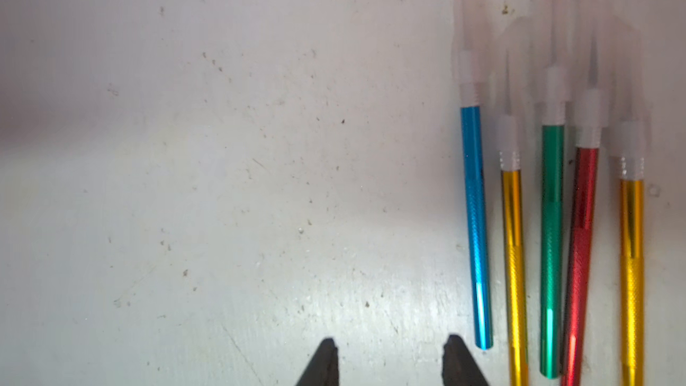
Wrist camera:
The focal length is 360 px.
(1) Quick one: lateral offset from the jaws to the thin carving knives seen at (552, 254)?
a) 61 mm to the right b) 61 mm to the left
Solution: a
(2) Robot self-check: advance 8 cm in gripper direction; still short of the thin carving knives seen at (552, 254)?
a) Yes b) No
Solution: b
